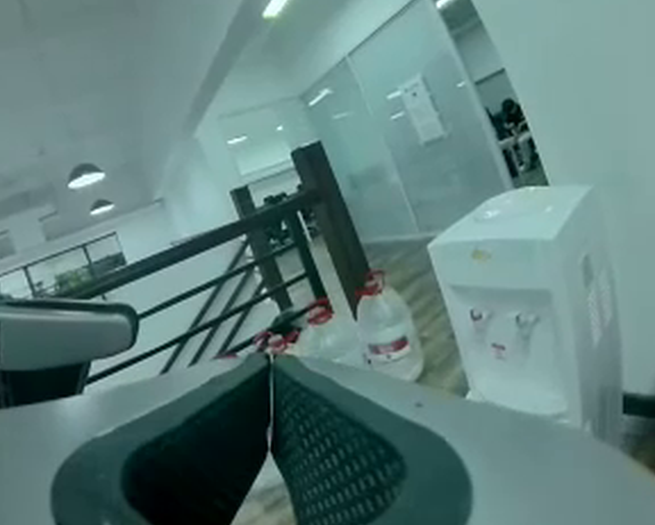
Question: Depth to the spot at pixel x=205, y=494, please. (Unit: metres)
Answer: 0.08 m

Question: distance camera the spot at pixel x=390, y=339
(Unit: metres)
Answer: 1.55 m

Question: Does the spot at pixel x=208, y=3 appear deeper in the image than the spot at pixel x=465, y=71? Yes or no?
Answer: No

